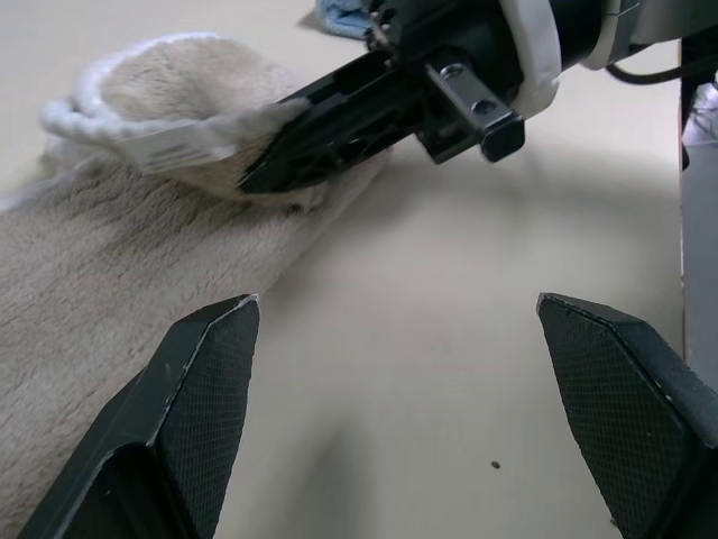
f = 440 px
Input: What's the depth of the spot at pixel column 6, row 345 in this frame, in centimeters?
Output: About 14.0 cm.
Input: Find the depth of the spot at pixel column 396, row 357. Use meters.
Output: About 0.162 m from the camera.
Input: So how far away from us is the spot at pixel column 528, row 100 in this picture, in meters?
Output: Somewhere near 0.157 m.
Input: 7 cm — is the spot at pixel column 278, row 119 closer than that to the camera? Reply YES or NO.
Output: NO
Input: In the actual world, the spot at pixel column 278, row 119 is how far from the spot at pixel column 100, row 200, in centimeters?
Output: Roughly 9.4 cm in a straight line.
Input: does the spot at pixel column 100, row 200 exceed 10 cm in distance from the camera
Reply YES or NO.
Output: YES
